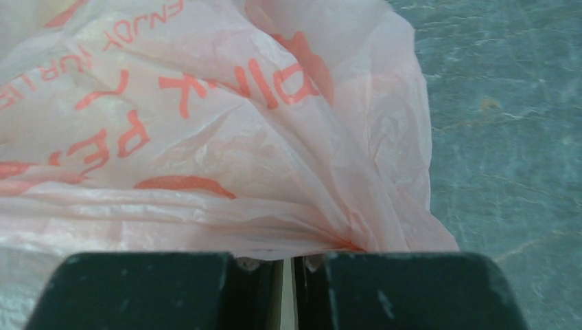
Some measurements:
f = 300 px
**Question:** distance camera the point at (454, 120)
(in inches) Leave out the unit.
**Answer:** 10.3

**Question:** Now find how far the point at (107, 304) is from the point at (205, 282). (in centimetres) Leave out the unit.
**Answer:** 1.0

